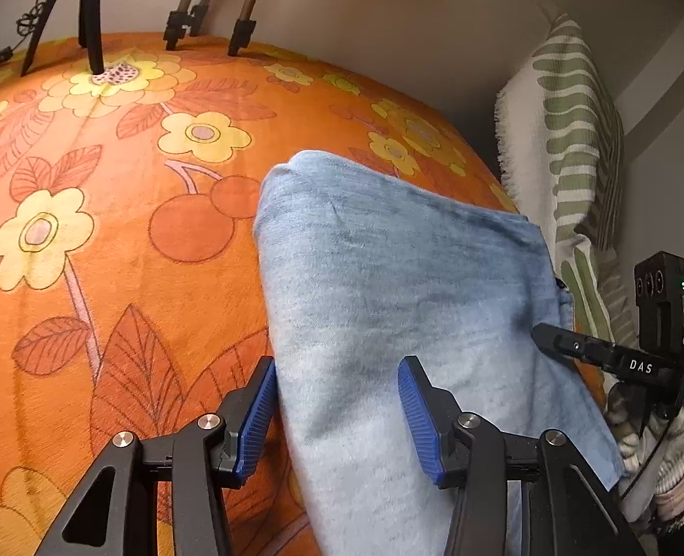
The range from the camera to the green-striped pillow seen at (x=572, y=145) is forty centimetres.
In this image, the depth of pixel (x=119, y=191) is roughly thirteen centimetres.
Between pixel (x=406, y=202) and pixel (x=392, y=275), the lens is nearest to pixel (x=392, y=275).
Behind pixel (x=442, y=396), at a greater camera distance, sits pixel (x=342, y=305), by three centimetres.
